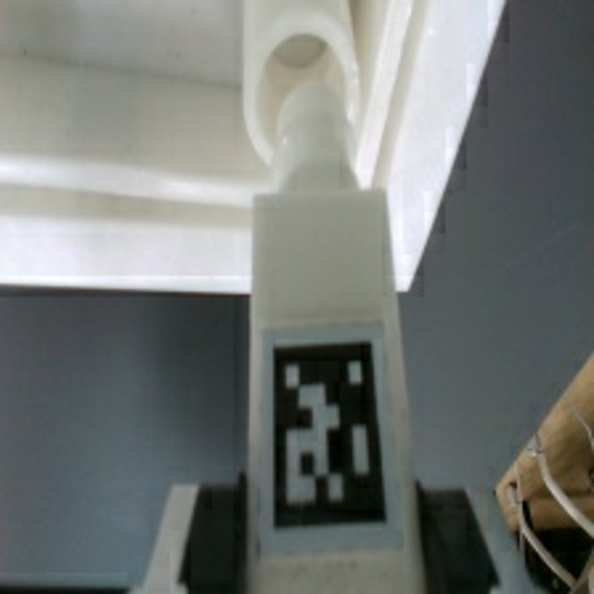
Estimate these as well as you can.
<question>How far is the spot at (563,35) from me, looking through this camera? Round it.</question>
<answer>It's about 15 cm away.</answer>
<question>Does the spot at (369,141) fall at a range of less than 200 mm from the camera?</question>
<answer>yep</answer>
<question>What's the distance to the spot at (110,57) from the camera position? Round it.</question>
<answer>It's about 14 cm away.</answer>
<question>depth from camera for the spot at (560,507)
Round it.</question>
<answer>It's 228 cm away.</answer>
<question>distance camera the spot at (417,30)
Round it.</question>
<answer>It's roughly 11 cm from the lens.</answer>
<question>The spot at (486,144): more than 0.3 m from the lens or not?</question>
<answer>nope</answer>
